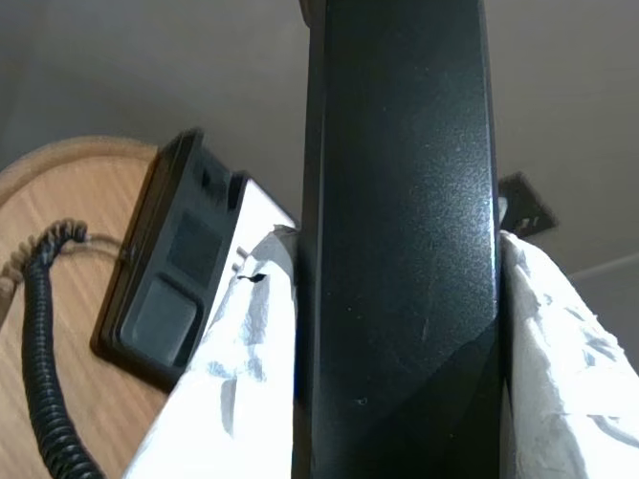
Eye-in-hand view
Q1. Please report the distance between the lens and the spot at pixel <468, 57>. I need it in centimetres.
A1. 11.3cm.

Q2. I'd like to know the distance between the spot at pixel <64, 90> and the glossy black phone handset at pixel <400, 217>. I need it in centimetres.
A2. 57.0cm.

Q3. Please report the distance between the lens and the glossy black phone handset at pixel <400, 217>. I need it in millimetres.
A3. 102mm.

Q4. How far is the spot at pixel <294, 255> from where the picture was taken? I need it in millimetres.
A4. 105mm.

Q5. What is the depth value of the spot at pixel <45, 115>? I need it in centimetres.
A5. 62.4cm.

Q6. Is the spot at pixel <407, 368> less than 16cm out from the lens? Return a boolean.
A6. True

